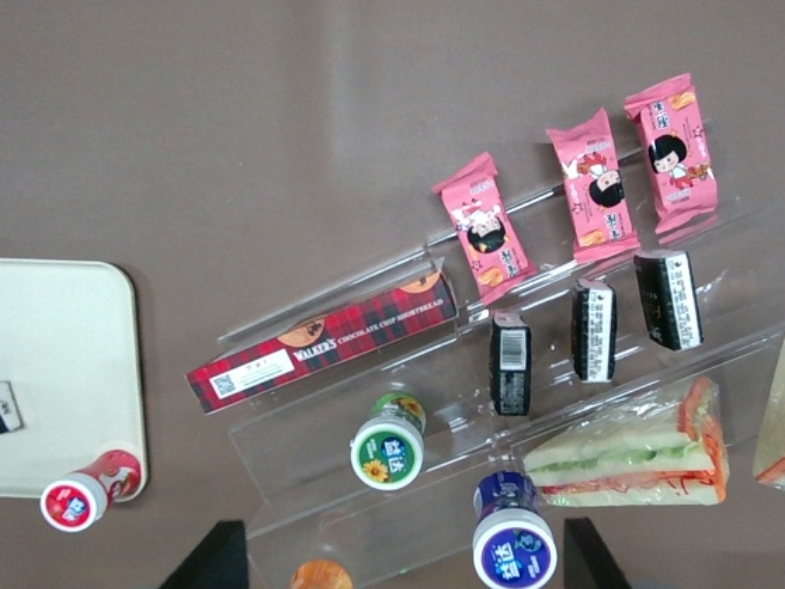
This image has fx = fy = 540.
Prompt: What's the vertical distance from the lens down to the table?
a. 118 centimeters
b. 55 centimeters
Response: b. 55 centimeters

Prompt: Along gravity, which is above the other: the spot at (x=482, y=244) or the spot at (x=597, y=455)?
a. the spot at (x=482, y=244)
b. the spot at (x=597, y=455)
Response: b. the spot at (x=597, y=455)

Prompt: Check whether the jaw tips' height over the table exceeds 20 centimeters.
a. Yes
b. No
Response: a. Yes

